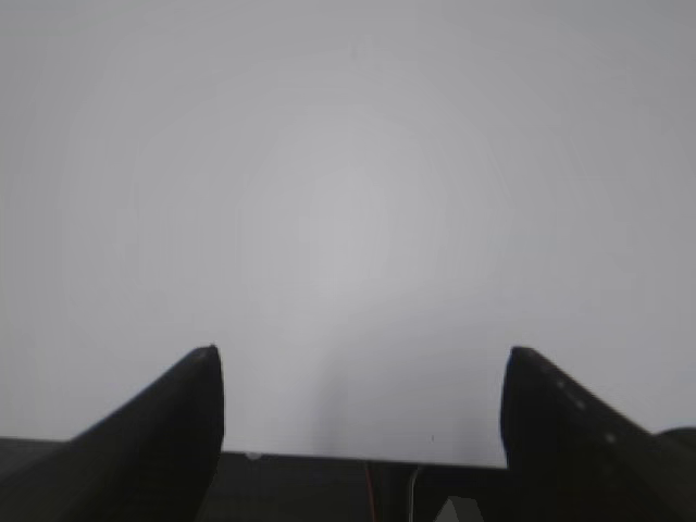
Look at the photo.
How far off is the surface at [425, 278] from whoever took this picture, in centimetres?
Approximately 25.3 centimetres.
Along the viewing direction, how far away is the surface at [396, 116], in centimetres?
Somewhere near 26.5 centimetres.
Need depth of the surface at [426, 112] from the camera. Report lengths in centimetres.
I'd say 26.4 centimetres.
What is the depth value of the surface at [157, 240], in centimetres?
Its depth is about 26.3 centimetres.
